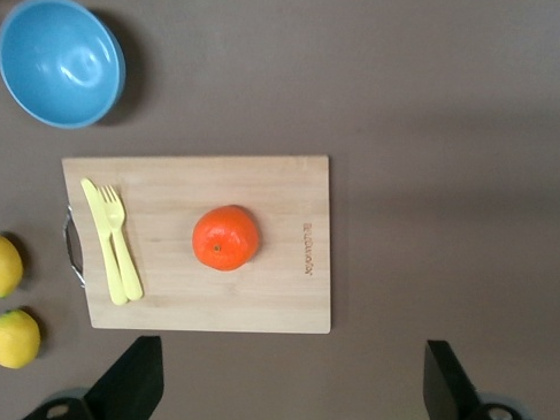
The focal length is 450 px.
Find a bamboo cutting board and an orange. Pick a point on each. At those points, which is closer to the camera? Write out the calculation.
Bamboo cutting board: at (278, 294), depth ≈ 58.3 cm
Orange: at (224, 239), depth ≈ 50.5 cm
Comparison: 50.5 < 58.3
Closer to the camera: orange
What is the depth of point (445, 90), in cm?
51.4
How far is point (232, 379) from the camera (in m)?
0.633
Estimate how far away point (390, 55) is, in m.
0.507
